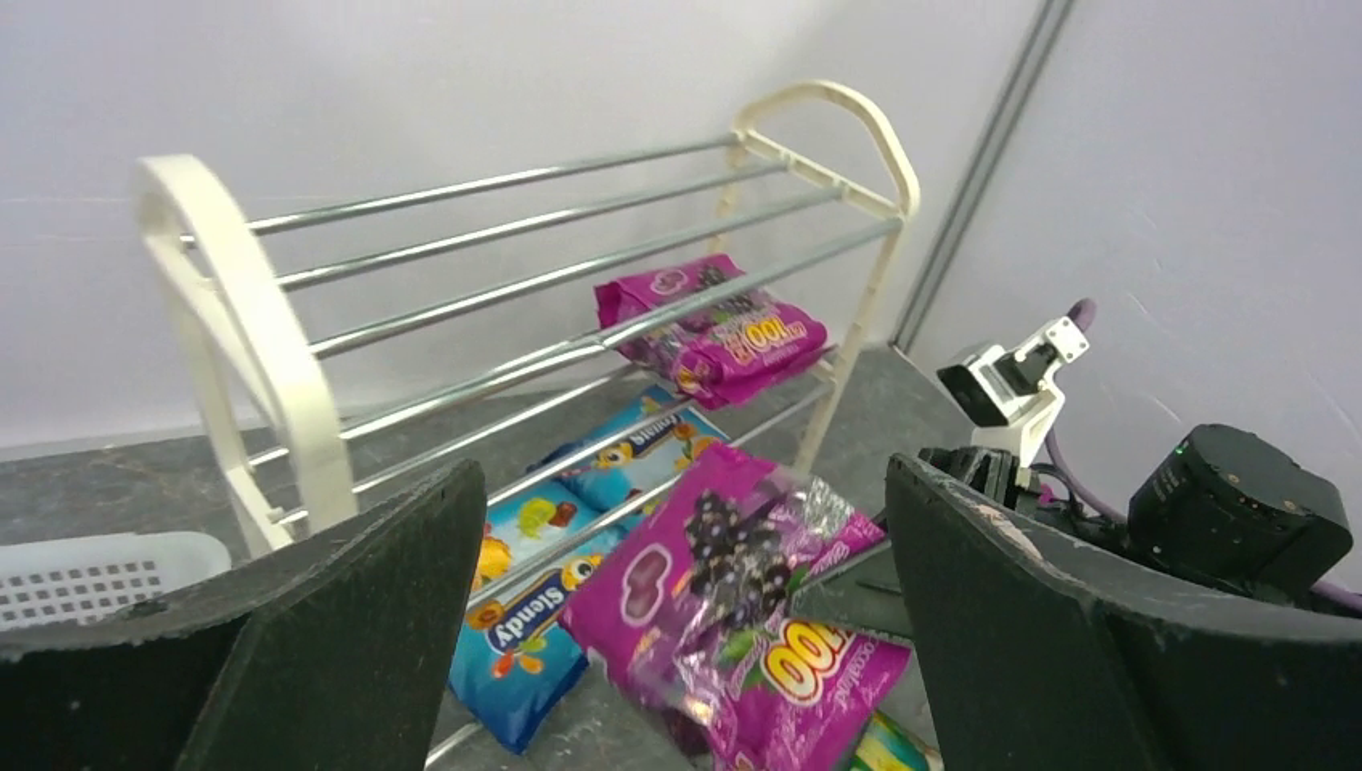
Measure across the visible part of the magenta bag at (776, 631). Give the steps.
Physical size ≈ 14.3 cm
Opposite edges: (643, 521), (873, 712)
Size in pixels = √((873 - 643)² + (712 - 521)²) = 299 px
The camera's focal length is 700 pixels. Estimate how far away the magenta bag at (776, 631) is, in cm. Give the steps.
Distance = focal length × physical size / size in pixels = 700 × 14.3 / 299 = 33.5 cm
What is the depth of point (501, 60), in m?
0.621
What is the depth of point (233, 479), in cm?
42.2
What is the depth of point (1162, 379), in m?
0.757
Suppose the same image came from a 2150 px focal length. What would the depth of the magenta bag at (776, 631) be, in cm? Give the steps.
Distance = focal length × physical size / size in pixels = 2150 × 14.3 / 299 = 102.8 cm
